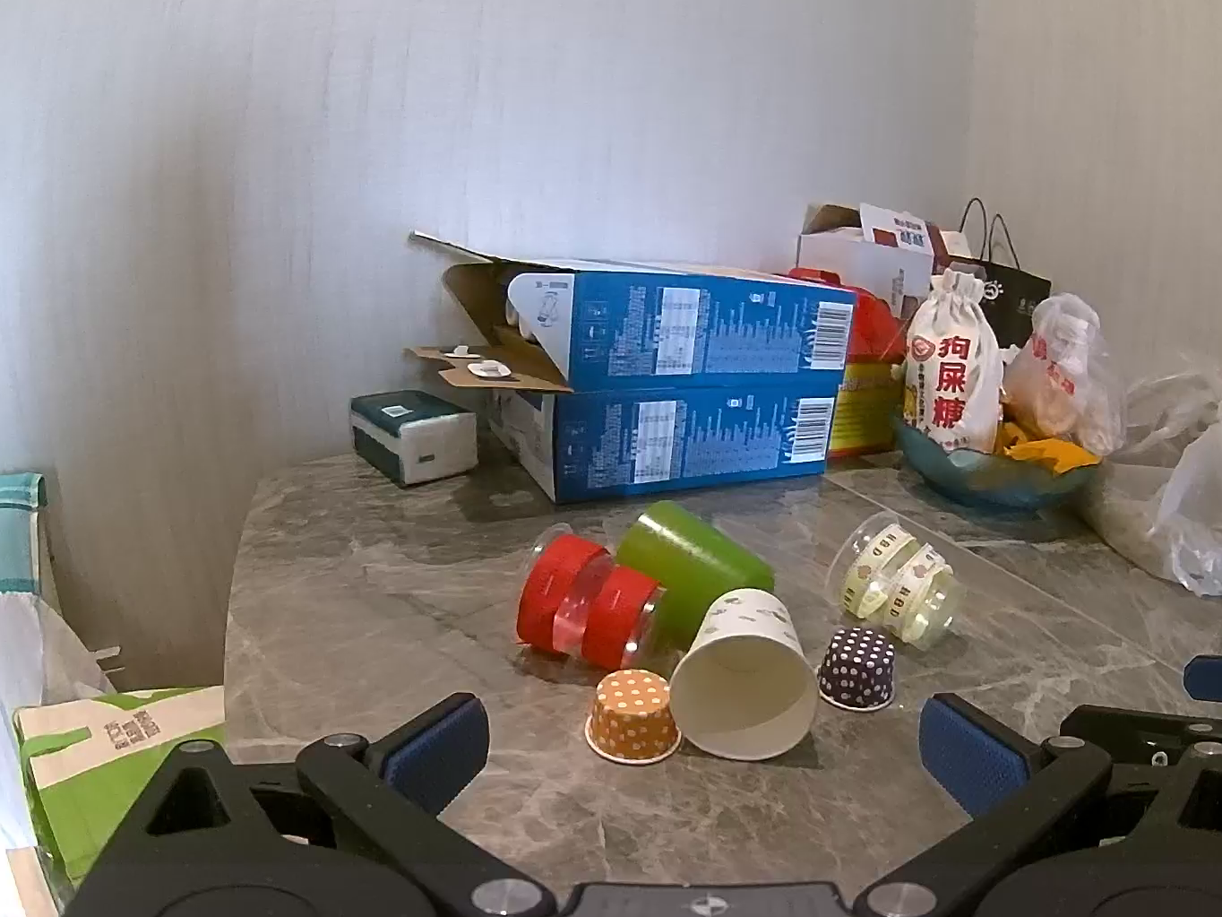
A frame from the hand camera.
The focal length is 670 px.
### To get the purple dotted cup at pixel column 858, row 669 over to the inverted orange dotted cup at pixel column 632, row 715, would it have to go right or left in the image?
left

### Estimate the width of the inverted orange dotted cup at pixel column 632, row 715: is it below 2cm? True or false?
false

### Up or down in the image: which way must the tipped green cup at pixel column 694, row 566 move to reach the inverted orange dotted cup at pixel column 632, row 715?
down

